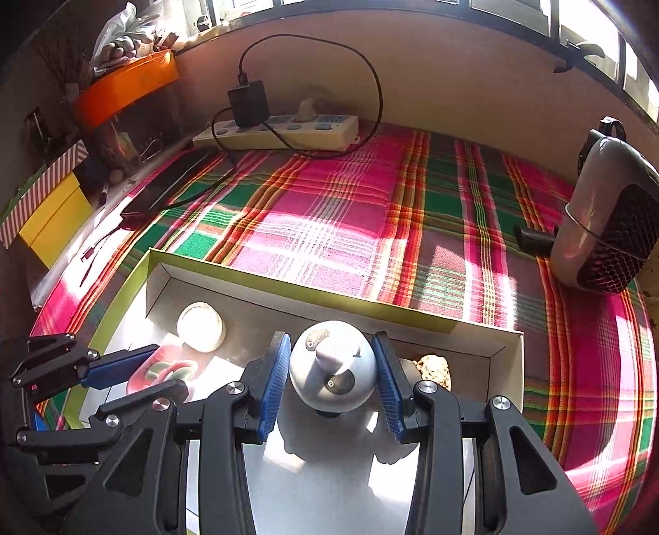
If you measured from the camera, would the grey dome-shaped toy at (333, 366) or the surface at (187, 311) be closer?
the grey dome-shaped toy at (333, 366)
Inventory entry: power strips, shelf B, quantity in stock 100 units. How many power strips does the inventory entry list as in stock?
100 units
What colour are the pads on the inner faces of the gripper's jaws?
The pads are blue.
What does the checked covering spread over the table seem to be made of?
It seems to be made of woven fabric.
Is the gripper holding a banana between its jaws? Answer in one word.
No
